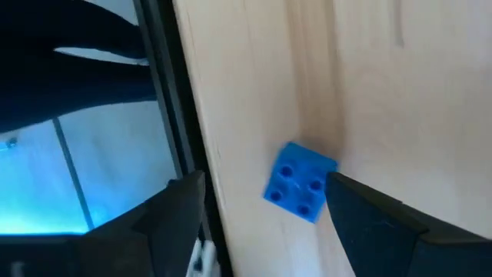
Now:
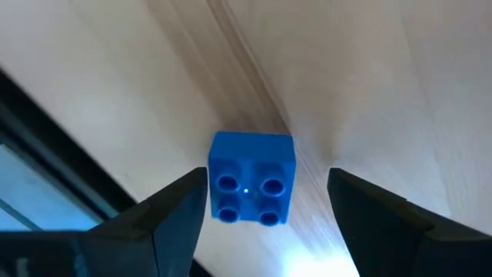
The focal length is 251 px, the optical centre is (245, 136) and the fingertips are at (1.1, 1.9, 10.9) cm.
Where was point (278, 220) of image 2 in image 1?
[310, 213]
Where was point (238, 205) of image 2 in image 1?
[285, 192]
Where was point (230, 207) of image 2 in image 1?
[279, 191]
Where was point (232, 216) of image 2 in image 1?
[277, 198]
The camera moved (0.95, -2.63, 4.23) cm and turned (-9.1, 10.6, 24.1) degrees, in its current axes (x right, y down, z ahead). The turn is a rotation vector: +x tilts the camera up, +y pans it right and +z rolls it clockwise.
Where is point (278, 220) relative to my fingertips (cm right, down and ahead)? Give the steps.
In image 1: (310, 213)
Lens distortion: small
With the camera's turn undone = (310, 213) rotated by (9.1, -10.6, -24.1) degrees = (278, 149)
Disparity in y = 149 - 220 = -71 px
Pixels from centre = 149 - 136 = 13 px
Depth = (focal length * move down - pixels from centre * move ahead) / disparity = (251 * (-2.63) - 13 * 4.23) / (-71) = (-660.13 - 54.99) / (-71) = -715.12 / (-71) = 10.1 cm
Right of the camera = (x - centre x) * depth / focal length = (278 - 245) * 10.1 / 251 = 1.3 cm
Down from the camera = (y - centre y) * depth / focal length = (220 - 136) * 10.1 / 251 = 3.4 cm
Offset = (right, down, depth) - fingertips = (1.3, 3.4, 10.1) - (1.1, 1.9, 10.9) = (0.2, 1.5, -0.8) cm
If I closed now, would that point be between the fingertips? maybe
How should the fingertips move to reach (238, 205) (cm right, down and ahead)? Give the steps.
In image 1: (285, 192)
Lens distortion: small
With the camera's turn undone = (285, 192) rotated by (9.1, -10.6, -24.1) degrees = (250, 141)
Disparity in y = 141 - 205 = -64 px
Pixels from centre = 141 - 136 = 5 px
Depth = (focal length * move down - pixels from centre * move ahead) / disparity = (251 * (-2.63) - 5 * 4.23) / (-64) = (-660.13 - 21.15) / (-64) = -681.28 / (-64) = 10.6 cm
Right of the camera = (x - centre x) * depth / focal length = (238 - 245) * 10.6 / 251 = -0.3 cm
Down from the camera = (y - centre y) * depth / focal length = (205 - 136) * 10.6 / 251 = 2.9 cm
Offset = (right, down, depth) - fingertips = (-0.3, 2.9, 10.6) - (1.1, 1.9, 10.9) = (-1.4, 1.0, -0.3) cm
If I closed now, would that point be between the fingertips? yes
